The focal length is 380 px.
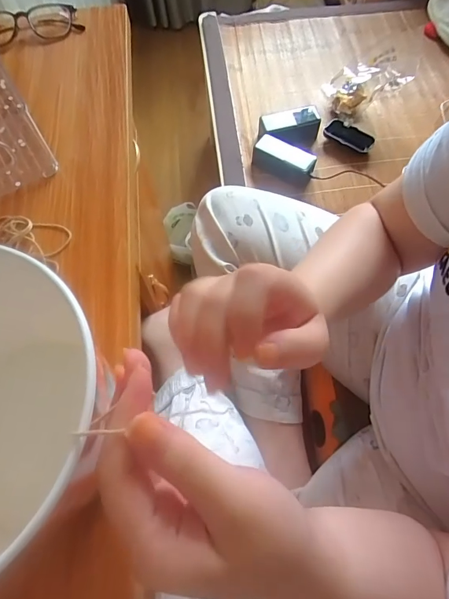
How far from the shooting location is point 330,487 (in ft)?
1.465

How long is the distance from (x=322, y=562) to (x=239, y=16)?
1205mm

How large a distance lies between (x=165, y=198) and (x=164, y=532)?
1441 millimetres

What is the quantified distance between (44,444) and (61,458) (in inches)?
0.69

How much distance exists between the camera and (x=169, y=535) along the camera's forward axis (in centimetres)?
15.9

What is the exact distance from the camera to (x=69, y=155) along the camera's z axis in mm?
403

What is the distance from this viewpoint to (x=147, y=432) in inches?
6.26

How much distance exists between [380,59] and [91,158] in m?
0.711

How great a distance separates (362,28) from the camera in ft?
3.288

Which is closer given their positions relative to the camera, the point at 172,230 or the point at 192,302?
the point at 192,302

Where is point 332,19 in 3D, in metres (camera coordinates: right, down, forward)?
(0.285, -0.742, 0.978)

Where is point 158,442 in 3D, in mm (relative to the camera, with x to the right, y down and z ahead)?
(-27, 59, 160)

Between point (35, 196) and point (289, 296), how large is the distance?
0.297 m

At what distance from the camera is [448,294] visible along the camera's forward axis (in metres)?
0.334

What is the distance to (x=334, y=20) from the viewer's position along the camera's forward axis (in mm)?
980

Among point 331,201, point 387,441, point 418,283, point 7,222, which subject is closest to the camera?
point 7,222

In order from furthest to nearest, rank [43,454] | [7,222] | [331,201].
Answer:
[331,201] > [7,222] > [43,454]

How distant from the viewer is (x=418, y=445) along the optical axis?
0.410 m

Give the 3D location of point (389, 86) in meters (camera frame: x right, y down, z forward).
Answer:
(0.335, -0.433, 0.758)

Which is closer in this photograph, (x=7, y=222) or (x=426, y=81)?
(x=7, y=222)

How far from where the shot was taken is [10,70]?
453 millimetres

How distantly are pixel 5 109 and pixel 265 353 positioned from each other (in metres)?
0.431

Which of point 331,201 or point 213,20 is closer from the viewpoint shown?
point 331,201
